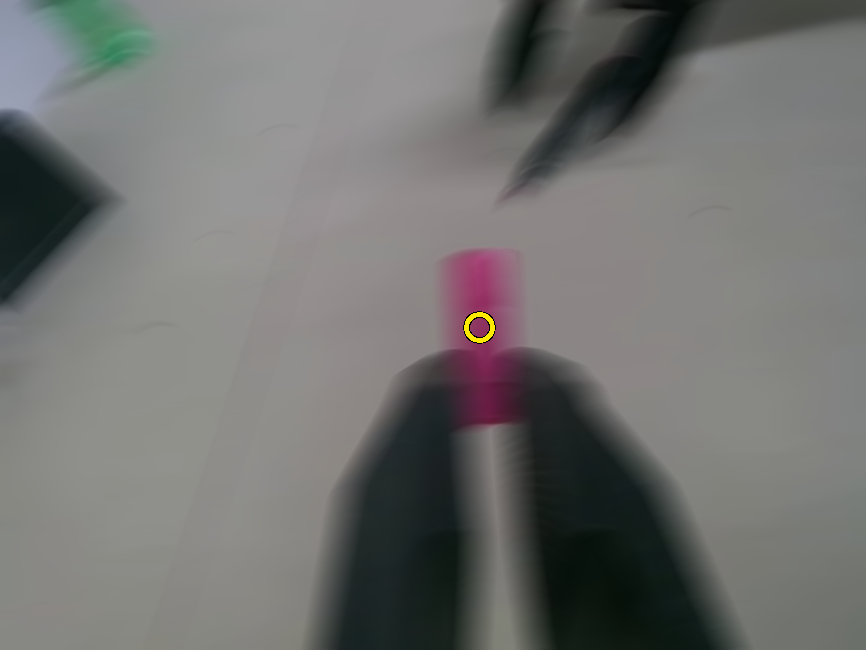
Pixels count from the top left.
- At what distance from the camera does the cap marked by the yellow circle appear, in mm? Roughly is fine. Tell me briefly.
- About 97 mm.
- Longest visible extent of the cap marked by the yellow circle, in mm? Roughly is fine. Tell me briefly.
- Maybe 32 mm.
